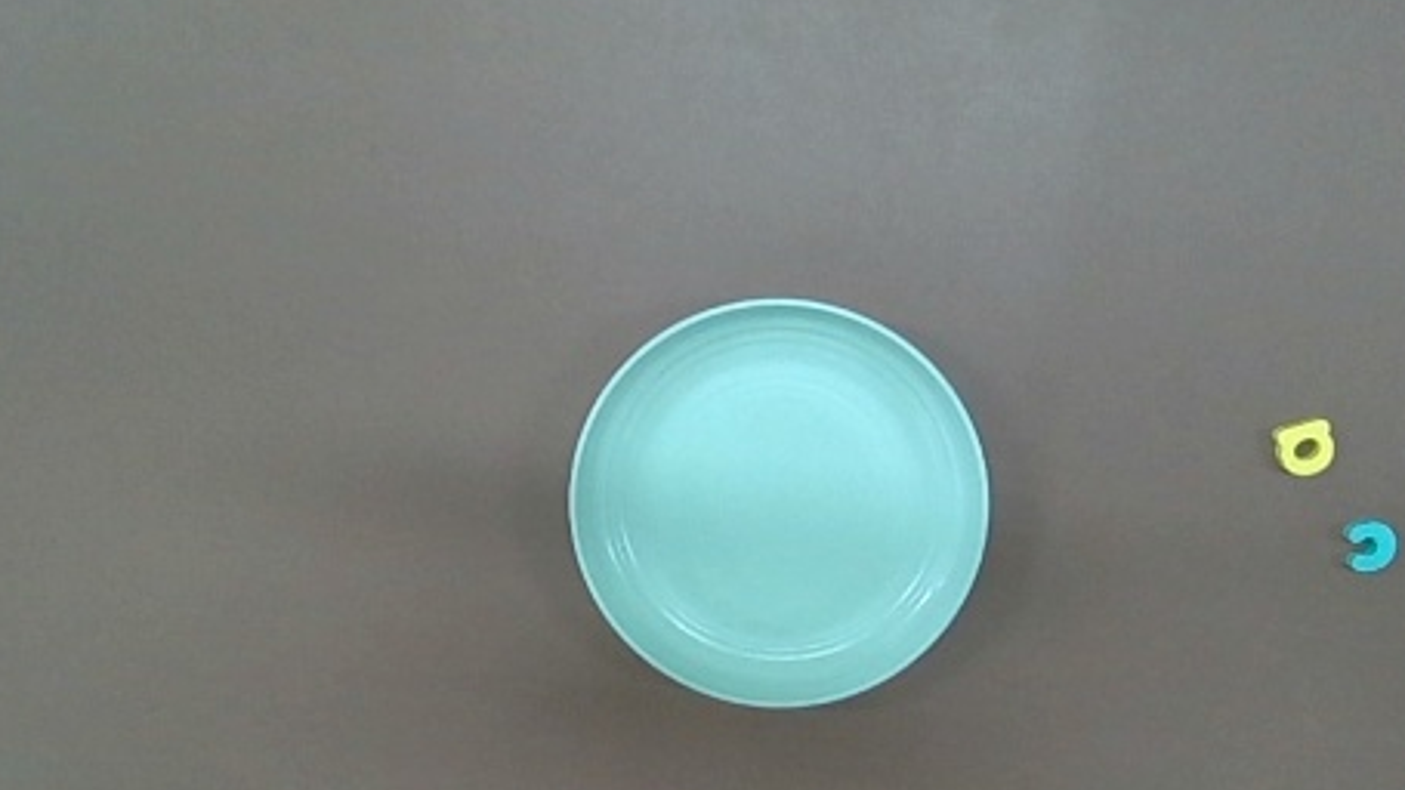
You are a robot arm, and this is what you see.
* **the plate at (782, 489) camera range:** 58 cm.
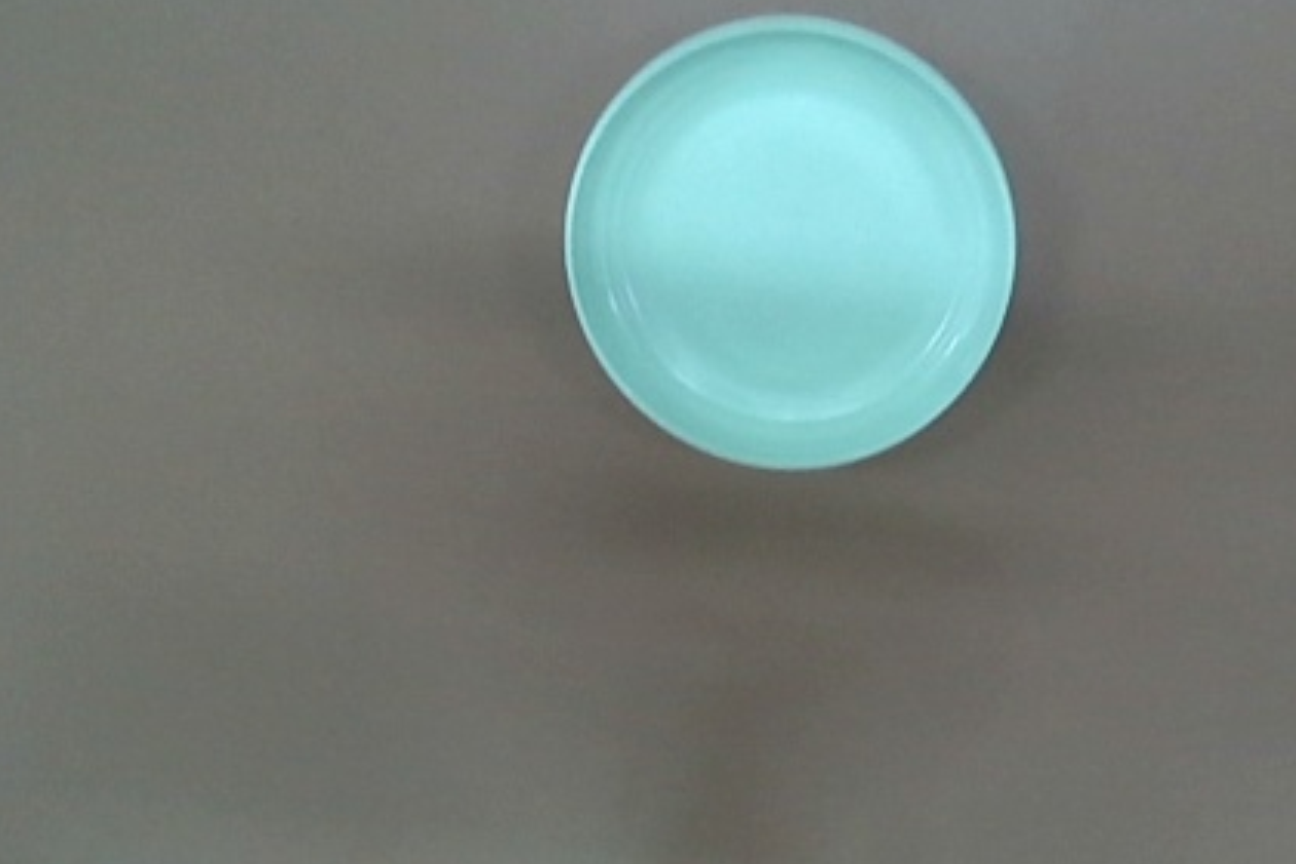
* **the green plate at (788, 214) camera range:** 54 cm.
